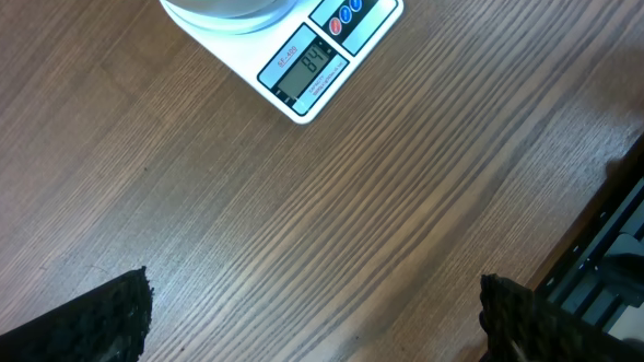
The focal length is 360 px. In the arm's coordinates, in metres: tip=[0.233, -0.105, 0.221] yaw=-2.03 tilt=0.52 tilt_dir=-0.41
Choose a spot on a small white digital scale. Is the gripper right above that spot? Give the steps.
Small white digital scale: pixel (294, 46)
Going straight down, the gripper lands at: (329, 219)
Offset right in the picture ≈ -0.033 m
Offset up in the picture ≈ 0.155 m
Picture right, in the arm's axes = (cos(yaw), sin(yaw)) = (cos(-2.03), sin(-2.03)) = (-0.443, -0.896)
Picture up, in the arm's axes = (-sin(yaw), cos(yaw)) = (0.896, -0.443)
Move = offset right * picture right + offset up * picture up = -0.033 * (-0.443, -0.896) + 0.155 * (0.896, -0.443) = (0.153, -0.039) m
Goal = tip + move = (0.233, -0.105) + (0.153, -0.039) = (0.386, -0.144) m
Distance to move = sqrt(0.153^2 + (-0.039)^2) = 0.158 m
Lined up (within 0.02 m)? 0.158 >= 0.02, so no
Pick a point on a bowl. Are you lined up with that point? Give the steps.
Bowl: pixel (243, 1)
Going straight down, the gripper lands at: (329, 219)
Offset right in the picture ≈ -0.064 m
Offset up in the picture ≈ 0.163 m
Picture right, in the arm's axes = (cos(yaw), sin(yaw)) = (cos(-2.03), sin(-2.03)) = (-0.443, -0.896)
Picture up, in the arm's axes = (-sin(yaw), cos(yaw)) = (0.896, -0.443)
Move = offset right * picture right + offset up * picture up = -0.064 * (-0.443, -0.896) + 0.163 * (0.896, -0.443) = (0.174, -0.015) m
Goal = tip + move = (0.233, -0.105) + (0.174, -0.015) = (0.407, -0.120) m
Distance to move = sqrt(0.174^2 + (-0.015)^2) = 0.175 m
Lined up (within 0.02 m)? 0.175 >= 0.02, so no
